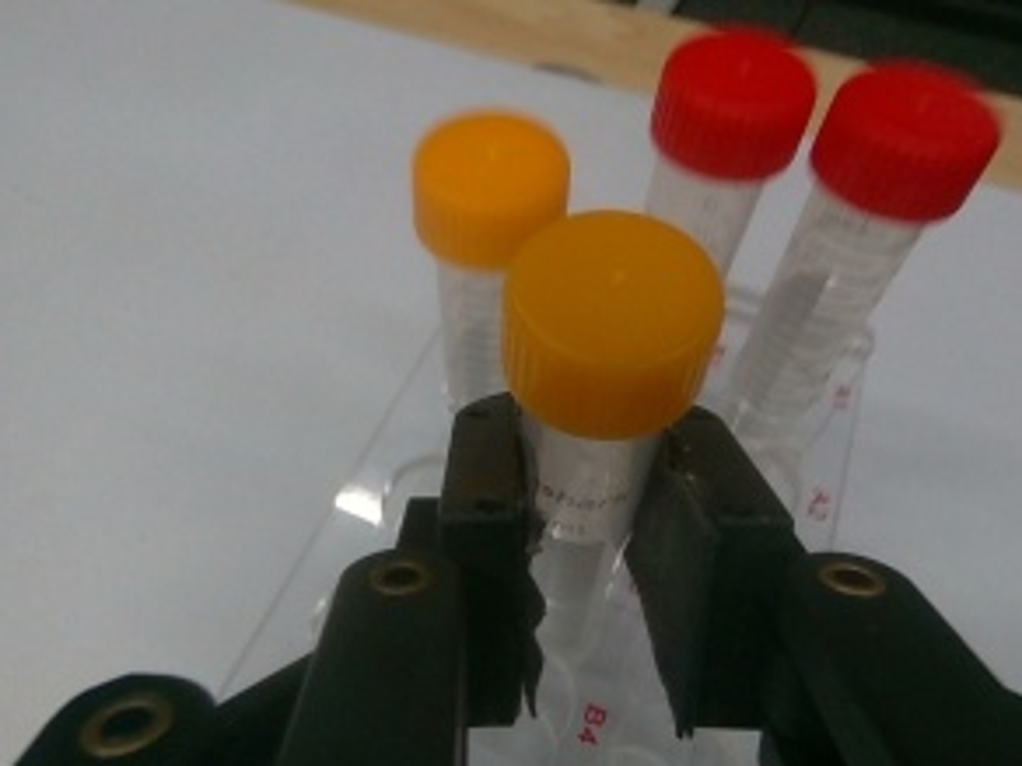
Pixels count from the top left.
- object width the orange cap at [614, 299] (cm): 1.6
